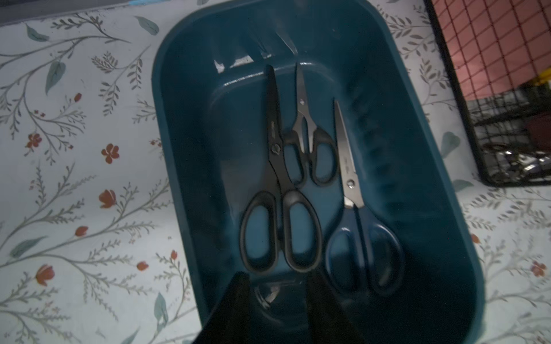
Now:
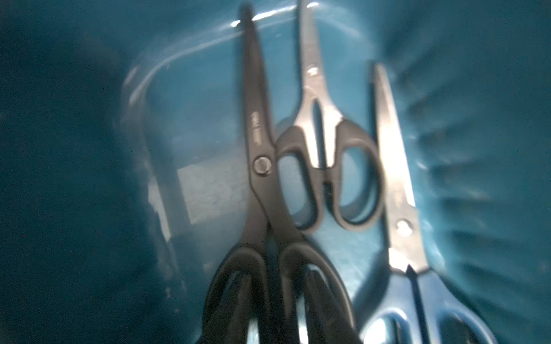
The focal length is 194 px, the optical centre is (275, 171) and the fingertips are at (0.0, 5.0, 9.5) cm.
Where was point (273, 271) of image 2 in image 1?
[279, 206]
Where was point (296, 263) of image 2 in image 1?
[292, 202]
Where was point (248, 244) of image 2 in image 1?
[265, 191]
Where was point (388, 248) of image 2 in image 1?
[340, 195]
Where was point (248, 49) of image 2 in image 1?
[270, 88]
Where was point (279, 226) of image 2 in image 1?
[283, 182]
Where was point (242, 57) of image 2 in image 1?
[266, 91]
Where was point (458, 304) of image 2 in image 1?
[380, 223]
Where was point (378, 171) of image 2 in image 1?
[336, 154]
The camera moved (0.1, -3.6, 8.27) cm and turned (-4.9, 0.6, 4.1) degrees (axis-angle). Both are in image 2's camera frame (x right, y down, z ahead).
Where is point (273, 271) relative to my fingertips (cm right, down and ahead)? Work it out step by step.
In image 1: (279, 206)
Lens distortion: small
Corrected for the turn = (279, 206) rotated by (4.9, -0.6, -4.1) degrees = (279, 189)
Disparity in y = 189 − 271 = -82 px
Pixels from centre = 189 − 171 = 18 px
Depth = (focal length × move down − pixels from centre × move ahead) ÷ disparity = (194 × (-3.6) − 18 × 8.27) ÷ (-82) = (-698.4 − 148.86) ÷ (-82) = -847.26 ÷ (-82) = 10.3 cm
Right of the camera ≈ -0.1 cm
Down from the camera ≈ 5.0 cm
Offset = (right, down, depth) − fingertips = (-0.1, 5.0, 10.3) − (0.0, 5.0, 9.5) = (-0.1, 0.0, 0.8) cm
Between the fingers? maybe
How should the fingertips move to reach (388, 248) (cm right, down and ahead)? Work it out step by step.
In image 1: (340, 195)
Lens distortion: small
Corrected for the turn = (340, 195) rotated by (4.9, -0.6, -4.1) degrees = (338, 174)
Disparity in y = 174 − 248 = -74 px
Pixels from centre = 174 − 171 = 3 px
Depth = (focal length × move down − pixels from centre × move ahead) ÷ disparity = (194 × (-3.6) − 3 × 8.27) ÷ (-74) = (-698.4 − 24.81) ÷ (-74) = -723.21 ÷ (-74) = 9.8 cm
Right of the camera ≈ 5.7 cm
Down from the camera ≈ 3.6 cm
Offset = (right, down, depth) − fingertips = (5.7, 3.6, 9.8) − (0.0, 5.0, 9.5) = (5.7, -1.4, 0.3) cm
Between the fingers? no
